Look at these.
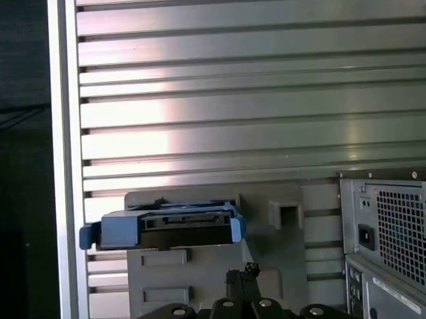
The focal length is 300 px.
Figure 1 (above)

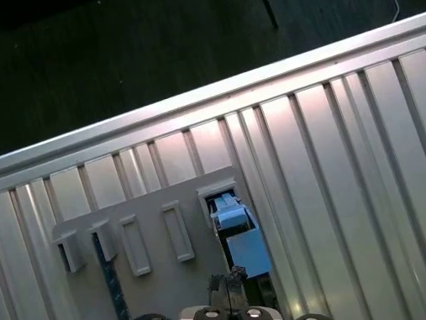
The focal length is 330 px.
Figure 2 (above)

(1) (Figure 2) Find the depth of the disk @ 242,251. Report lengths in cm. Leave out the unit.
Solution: 19.7
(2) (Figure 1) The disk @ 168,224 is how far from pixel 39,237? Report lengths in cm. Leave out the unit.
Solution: 122.3
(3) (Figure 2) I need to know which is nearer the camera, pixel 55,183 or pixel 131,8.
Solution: pixel 55,183
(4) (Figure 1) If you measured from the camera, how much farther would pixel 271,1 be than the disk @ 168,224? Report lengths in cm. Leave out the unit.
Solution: 16.4
